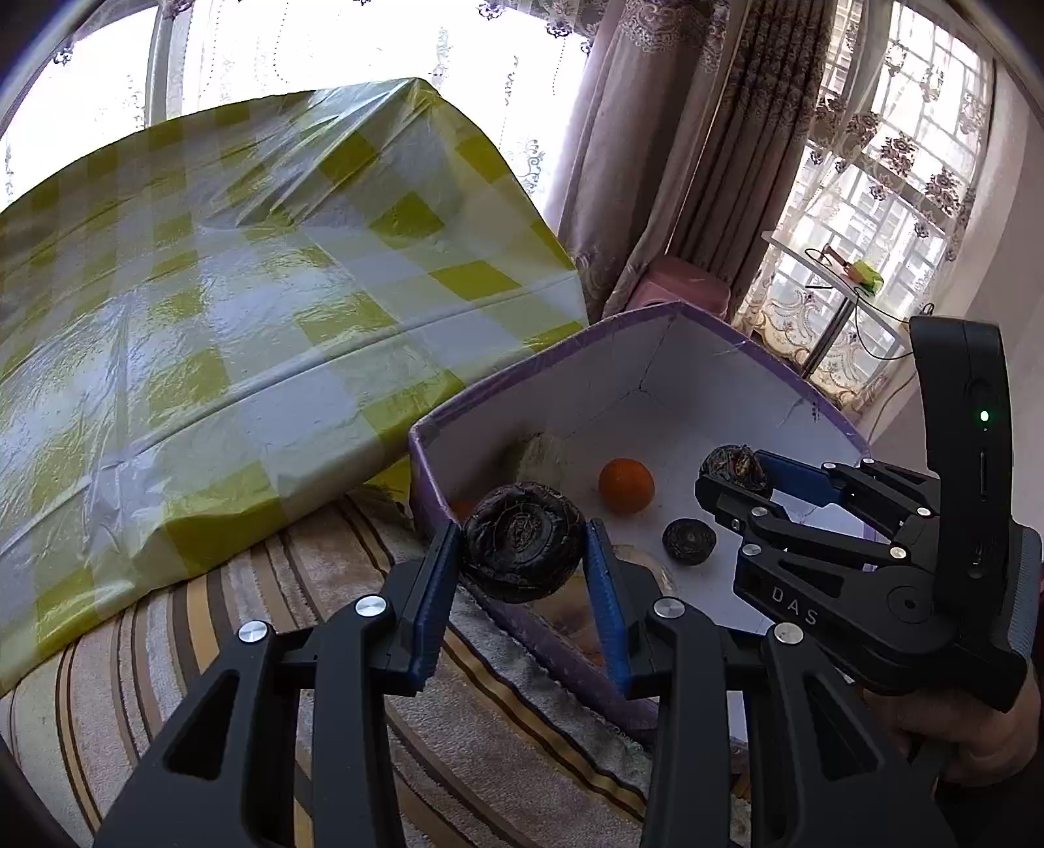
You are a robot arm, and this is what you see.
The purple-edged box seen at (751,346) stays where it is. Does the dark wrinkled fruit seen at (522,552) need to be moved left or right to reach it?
right
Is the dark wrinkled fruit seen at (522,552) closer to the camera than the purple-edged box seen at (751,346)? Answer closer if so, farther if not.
closer
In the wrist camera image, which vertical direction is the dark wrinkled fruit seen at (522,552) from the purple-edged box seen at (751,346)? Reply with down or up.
down
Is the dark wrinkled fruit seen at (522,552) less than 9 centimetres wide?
yes
